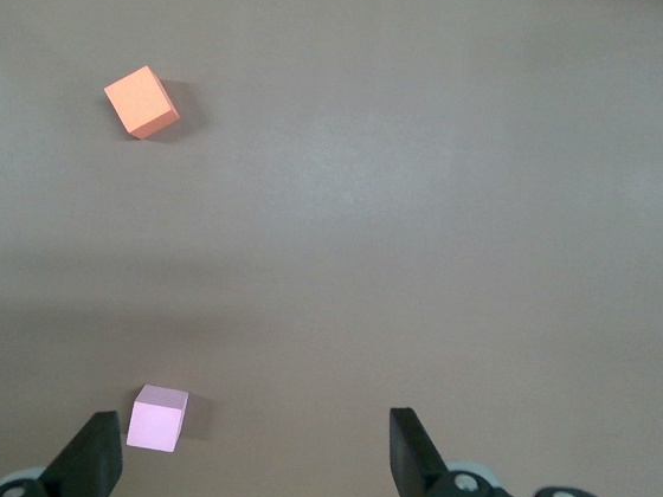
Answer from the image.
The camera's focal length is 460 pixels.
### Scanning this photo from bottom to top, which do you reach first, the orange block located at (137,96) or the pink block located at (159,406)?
the pink block

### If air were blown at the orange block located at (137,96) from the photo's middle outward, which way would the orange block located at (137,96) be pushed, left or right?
left

